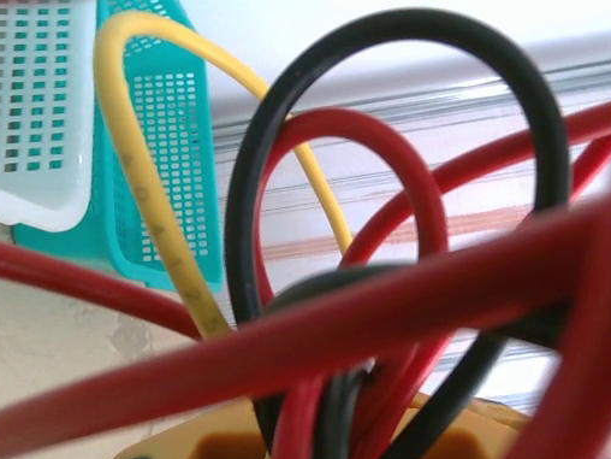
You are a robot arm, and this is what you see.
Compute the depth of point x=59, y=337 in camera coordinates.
Its depth is about 0.436 meters.
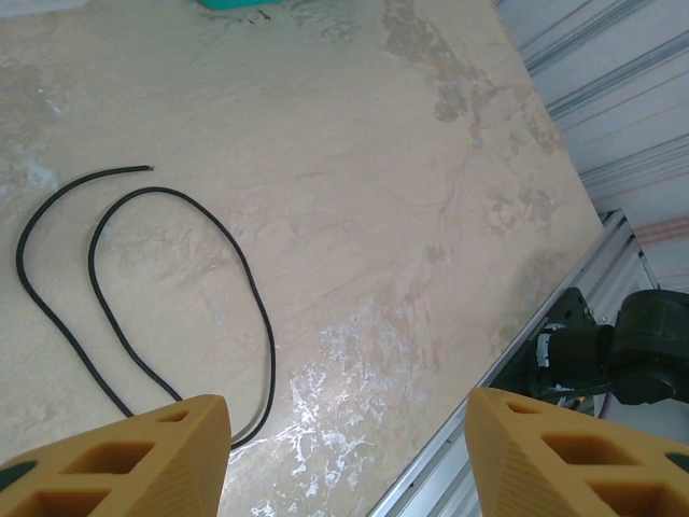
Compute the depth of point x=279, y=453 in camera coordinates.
Its depth is about 0.278 meters.
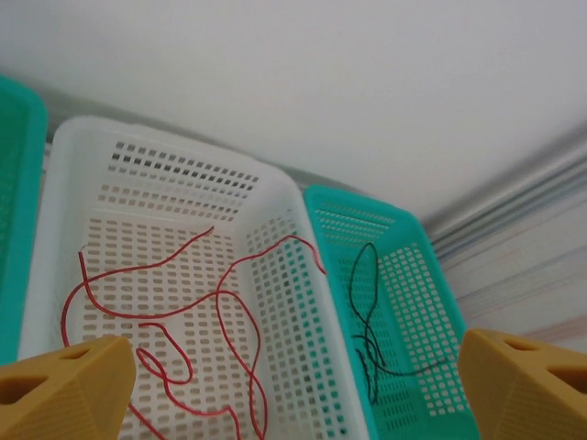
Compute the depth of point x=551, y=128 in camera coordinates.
Its depth is about 0.647 meters.
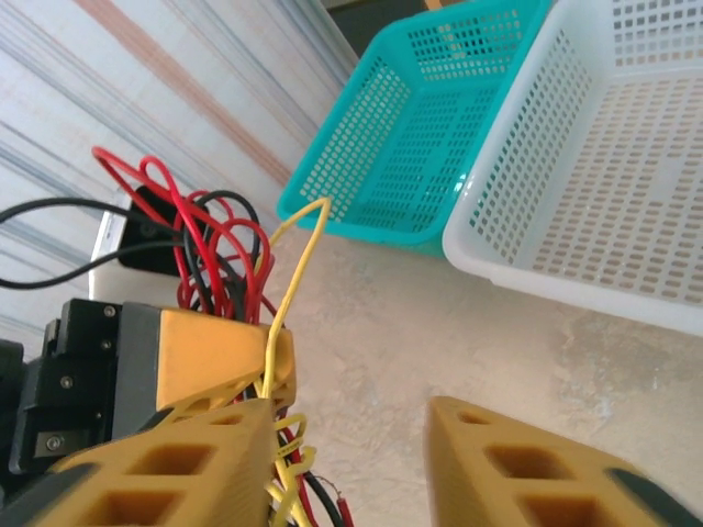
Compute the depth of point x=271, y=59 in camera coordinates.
Its depth is about 0.738 meters.
